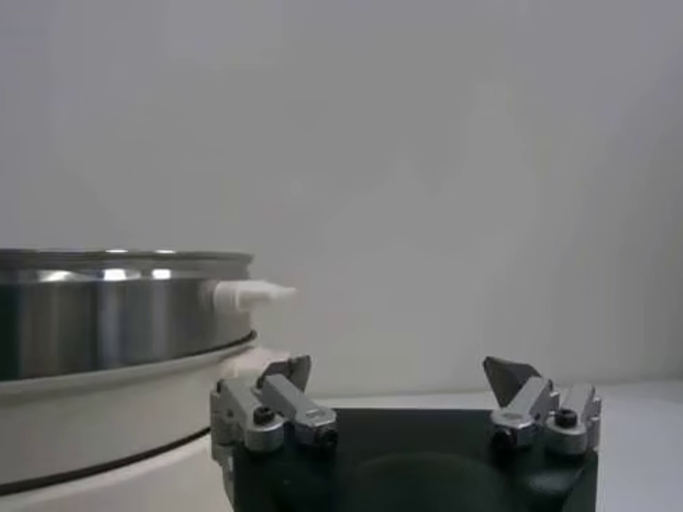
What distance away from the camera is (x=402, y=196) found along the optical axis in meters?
0.610

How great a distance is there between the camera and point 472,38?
1.942 ft

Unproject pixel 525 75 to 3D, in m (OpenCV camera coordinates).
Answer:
(0.249, -0.244, 0.597)

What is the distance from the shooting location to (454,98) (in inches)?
23.58

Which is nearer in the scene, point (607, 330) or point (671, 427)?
point (671, 427)

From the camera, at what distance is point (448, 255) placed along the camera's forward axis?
0.619 metres

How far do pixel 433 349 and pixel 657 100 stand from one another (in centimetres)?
47.0

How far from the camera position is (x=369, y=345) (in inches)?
24.76

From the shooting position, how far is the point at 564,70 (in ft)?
1.959

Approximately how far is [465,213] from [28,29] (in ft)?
1.931

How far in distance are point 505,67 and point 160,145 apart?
46.3 cm

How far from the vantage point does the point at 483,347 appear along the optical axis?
631mm

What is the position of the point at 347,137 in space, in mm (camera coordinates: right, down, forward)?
(8, -156, 601)

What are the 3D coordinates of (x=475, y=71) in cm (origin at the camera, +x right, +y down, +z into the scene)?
(17.9, -24.6, 59.6)

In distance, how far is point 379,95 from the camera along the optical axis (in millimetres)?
597

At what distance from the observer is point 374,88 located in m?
0.596

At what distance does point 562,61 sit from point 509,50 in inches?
2.99

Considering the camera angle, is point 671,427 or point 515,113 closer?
point 671,427

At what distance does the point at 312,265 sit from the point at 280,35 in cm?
29.7

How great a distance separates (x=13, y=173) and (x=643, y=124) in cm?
83.5
